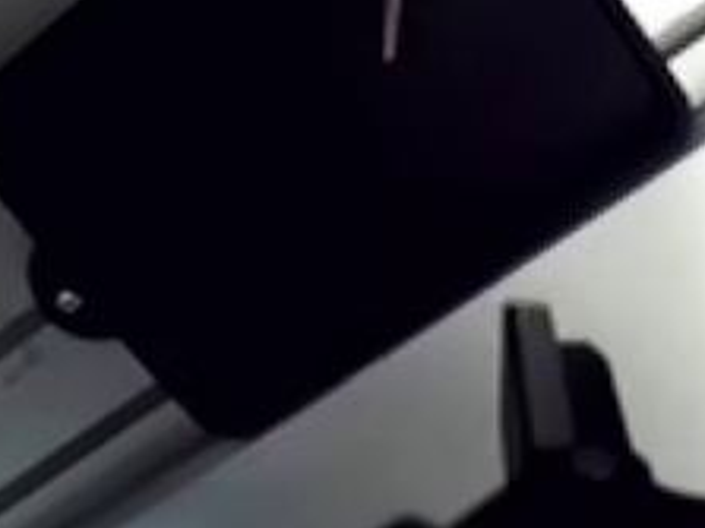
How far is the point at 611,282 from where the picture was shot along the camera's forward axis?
1.302 feet

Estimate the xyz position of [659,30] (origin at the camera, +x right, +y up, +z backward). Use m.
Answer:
(0.099, 0.075, -0.377)

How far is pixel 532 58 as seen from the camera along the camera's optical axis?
0.371m

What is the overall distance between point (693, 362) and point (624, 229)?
5.7 cm

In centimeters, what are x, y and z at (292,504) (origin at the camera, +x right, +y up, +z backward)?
(-2.2, -8.8, -44.0)

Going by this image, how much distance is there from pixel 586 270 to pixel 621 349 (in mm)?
33

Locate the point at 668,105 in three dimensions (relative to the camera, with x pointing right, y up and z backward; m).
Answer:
(0.099, 0.049, -0.370)

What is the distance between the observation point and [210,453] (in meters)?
0.440

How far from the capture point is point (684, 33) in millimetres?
378

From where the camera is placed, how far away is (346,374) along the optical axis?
41.7 cm

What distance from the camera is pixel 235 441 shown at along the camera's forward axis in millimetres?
435

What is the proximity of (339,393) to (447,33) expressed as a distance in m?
0.131

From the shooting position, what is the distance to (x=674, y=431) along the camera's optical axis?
419 millimetres

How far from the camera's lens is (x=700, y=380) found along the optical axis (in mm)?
410

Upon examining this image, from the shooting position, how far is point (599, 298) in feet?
1.311
